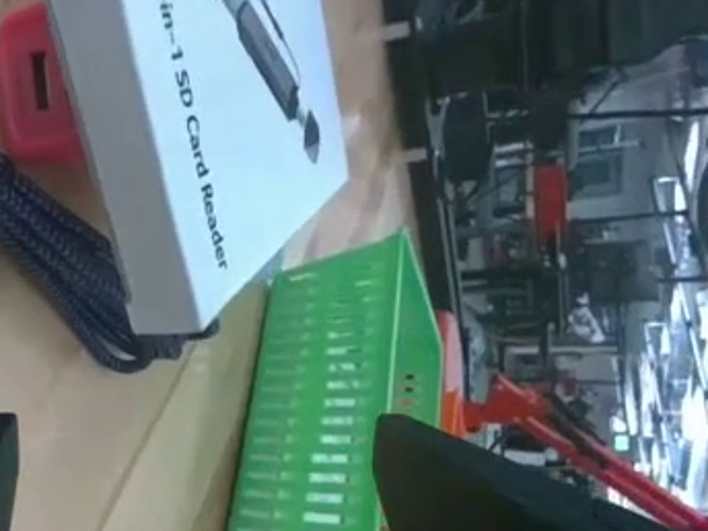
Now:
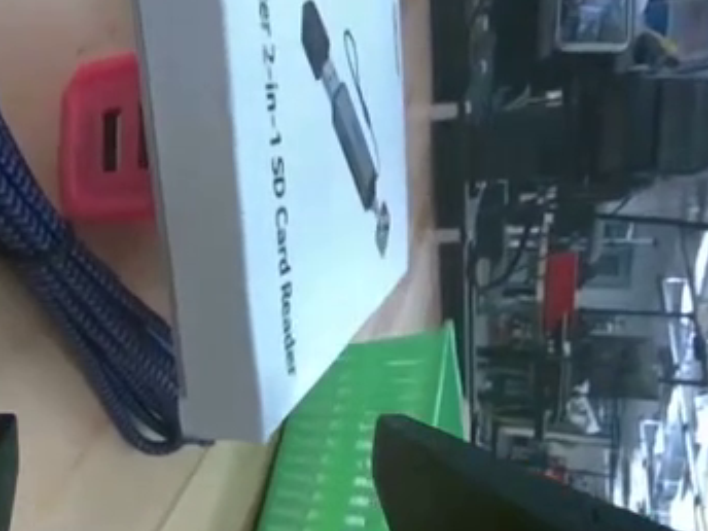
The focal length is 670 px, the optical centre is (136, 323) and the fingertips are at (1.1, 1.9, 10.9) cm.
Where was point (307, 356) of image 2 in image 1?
[237, 251]
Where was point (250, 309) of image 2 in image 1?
[171, 209]
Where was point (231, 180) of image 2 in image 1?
[136, 94]
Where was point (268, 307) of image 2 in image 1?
[190, 207]
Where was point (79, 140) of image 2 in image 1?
[11, 83]
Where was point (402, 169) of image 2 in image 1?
[329, 81]
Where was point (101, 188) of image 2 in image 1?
[37, 124]
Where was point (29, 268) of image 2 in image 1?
out of view
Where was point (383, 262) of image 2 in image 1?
[316, 167]
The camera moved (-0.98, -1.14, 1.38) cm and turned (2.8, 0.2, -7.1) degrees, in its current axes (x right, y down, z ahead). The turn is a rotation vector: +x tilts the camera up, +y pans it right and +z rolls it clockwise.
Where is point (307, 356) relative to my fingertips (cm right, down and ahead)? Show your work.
In image 1: (237, 251)
Lens distortion: small
Corrected for the turn = (237, 251) rotated by (-2.8, -0.2, 7.1) degrees = (240, 297)
Shift in x = 240 − 307 = -67 px
Pixels from centre = 240 − 136 = 104 px
Depth = (focal length × move right − pixels from centre × move ahead) / shift = (670 × (-0.98) − 104 × 1.38) / (-67) = (-656.6 − 143.52) / (-67) = -800.12 / (-67) = 11.9 cm
Right of the camera = (x − centre x) × depth / focal length = (307 − 136) × 11.9 / 670 = 3.0 cm
Down from the camera = (y − centre y) × depth / focal length = (356 − 323) × 11.9 / 670 = 0.6 cm
From the fingertips = (right, down, depth) − fingertips = (3.0, 0.6, 11.9) − (1.1, 1.9, 10.9) = (1.9, -1.3, 1.0) cm
Would the fingertips close on that exact spot? maybe
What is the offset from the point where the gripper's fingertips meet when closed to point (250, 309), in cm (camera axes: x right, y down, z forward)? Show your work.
In image 1: (171, 209)
Lens distortion: small
Corrected for the turn = (171, 209) rotated by (-2.8, -0.2, 7.1) degrees = (180, 247)
Shift in x = 180 − 250 = -70 px
Pixels from centre = 180 − 136 = 44 px
Depth = (focal length × move right − pixels from centre × move ahead) / shift = (670 × (-0.98) − 44 × 1.38) / (-70) = (-656.6 − 60.72) / (-70) = -717.32 / (-70) = 10.2 cm
Right of the camera = (x − centre x) × depth / focal length = (250 − 136) × 10.2 / 670 = 1.7 cm
Down from the camera = (y − centre y) × depth / focal length = (309 − 323) × 10.2 / 670 = -0.2 cm
From the fingertips = (right, down, depth) − fingertips = (1.7, -0.2, 10.2) − (1.1, 1.9, 10.9) = (0.6, -2.1, -0.7) cm
Would the fingertips close on that exact spot? no
